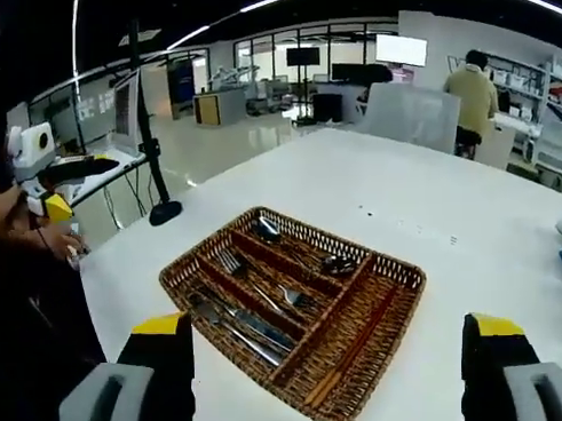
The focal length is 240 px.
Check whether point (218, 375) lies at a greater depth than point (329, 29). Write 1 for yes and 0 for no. 0
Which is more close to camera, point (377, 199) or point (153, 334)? point (153, 334)
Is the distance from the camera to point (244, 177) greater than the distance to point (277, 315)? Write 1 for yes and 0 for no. 1
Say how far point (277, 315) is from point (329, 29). 6040 mm
